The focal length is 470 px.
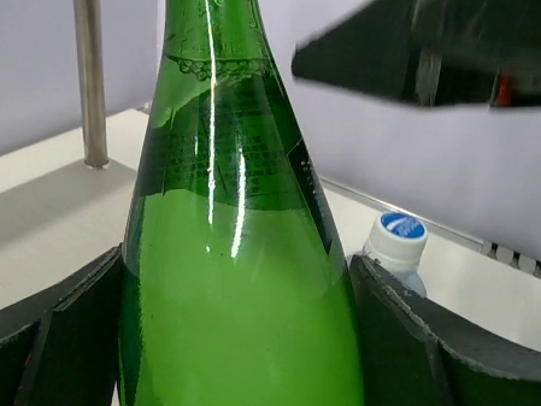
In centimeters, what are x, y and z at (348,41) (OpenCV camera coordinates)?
(3.7, -7.6, 22.2)

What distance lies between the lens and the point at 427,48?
13.0 centimetres

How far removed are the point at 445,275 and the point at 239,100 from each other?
506 millimetres

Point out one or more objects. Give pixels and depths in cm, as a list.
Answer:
- shelf leg [87,35]: 44.6 cm

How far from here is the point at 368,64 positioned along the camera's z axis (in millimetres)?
226

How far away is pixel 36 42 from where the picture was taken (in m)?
0.629

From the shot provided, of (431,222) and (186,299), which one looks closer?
(186,299)

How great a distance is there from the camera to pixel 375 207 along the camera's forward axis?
27.03 inches

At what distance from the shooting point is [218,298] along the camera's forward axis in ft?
0.347

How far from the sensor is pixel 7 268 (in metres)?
0.378

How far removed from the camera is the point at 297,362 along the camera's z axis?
105mm

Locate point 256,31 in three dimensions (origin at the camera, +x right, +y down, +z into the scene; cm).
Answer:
(-0.4, -4.6, 12.7)

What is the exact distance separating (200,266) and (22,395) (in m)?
0.043

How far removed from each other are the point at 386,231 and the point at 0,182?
0.406m

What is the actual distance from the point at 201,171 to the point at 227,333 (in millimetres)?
38

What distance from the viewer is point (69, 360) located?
0.316 ft

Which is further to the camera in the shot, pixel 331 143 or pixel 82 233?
pixel 331 143

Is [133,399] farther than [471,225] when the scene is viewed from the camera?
No
